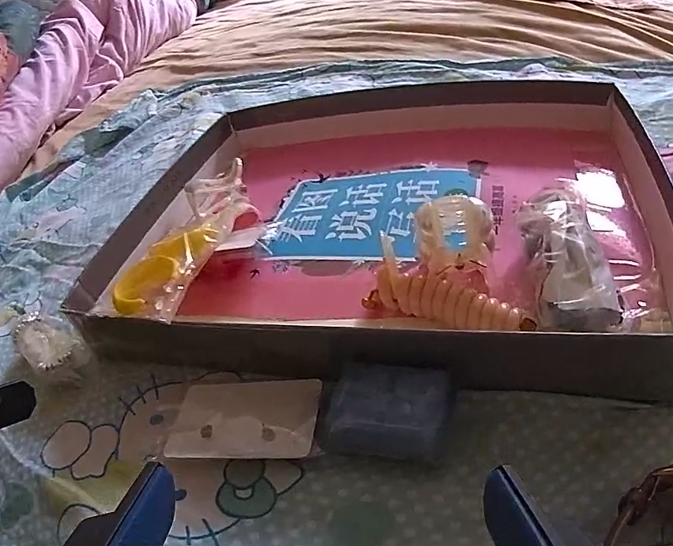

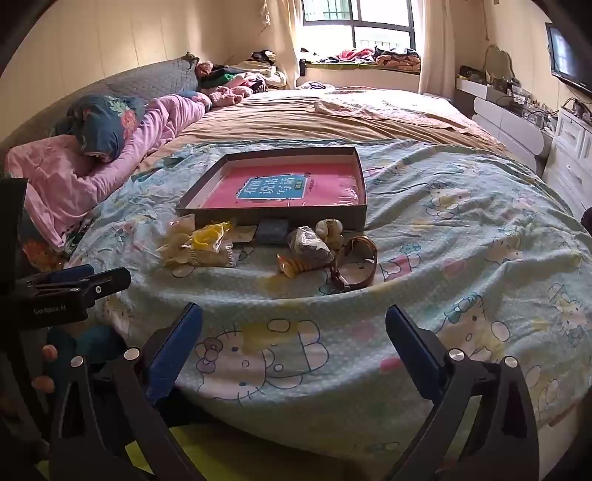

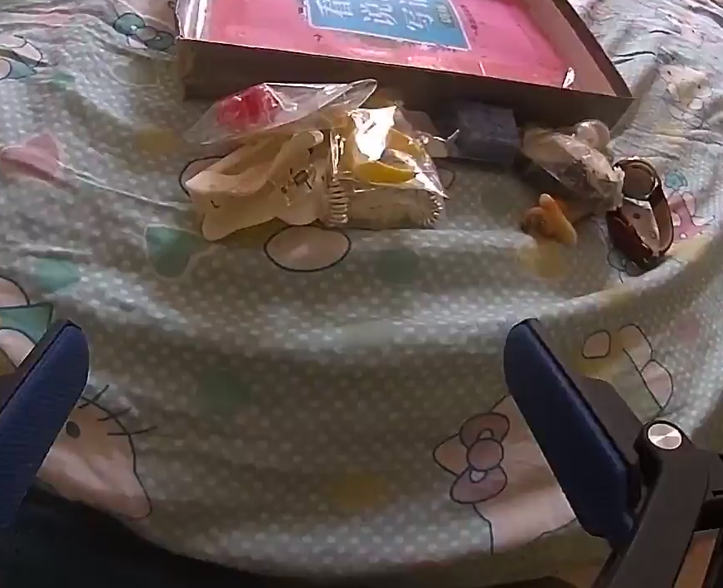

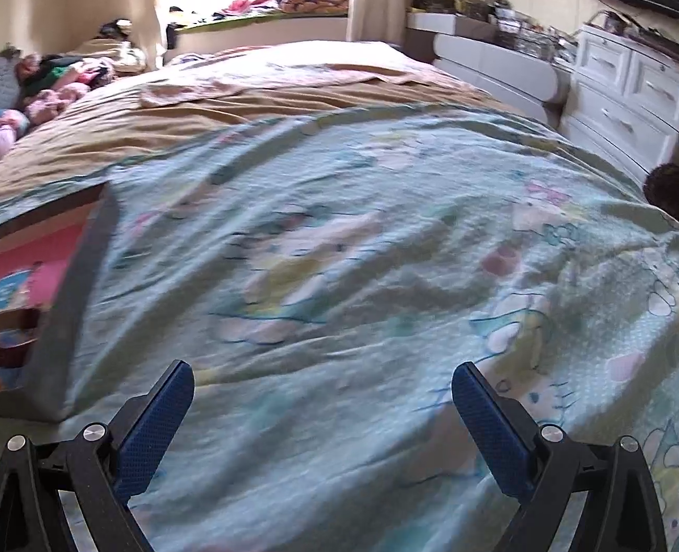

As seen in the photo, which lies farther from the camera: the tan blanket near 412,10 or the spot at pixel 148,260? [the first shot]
The tan blanket near 412,10

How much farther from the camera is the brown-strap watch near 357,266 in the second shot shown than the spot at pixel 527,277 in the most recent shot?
7.4 centimetres

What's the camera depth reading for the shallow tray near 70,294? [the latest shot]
15.9 centimetres

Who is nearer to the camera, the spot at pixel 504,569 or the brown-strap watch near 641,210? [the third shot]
The spot at pixel 504,569

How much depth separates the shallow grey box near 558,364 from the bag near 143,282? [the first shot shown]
6.4 centimetres

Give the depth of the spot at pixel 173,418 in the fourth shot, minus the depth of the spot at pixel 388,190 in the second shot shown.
-28.0 centimetres

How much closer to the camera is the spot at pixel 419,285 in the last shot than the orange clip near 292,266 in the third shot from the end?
7.4 centimetres

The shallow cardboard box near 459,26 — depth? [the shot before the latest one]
34.9 centimetres

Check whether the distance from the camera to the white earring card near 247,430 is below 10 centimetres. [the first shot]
No

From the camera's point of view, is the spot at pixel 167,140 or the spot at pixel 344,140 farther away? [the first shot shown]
The spot at pixel 167,140

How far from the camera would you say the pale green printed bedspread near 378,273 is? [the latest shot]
19.3 centimetres

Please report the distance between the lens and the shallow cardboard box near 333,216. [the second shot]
30.0 centimetres

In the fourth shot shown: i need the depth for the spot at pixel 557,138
39.4 centimetres

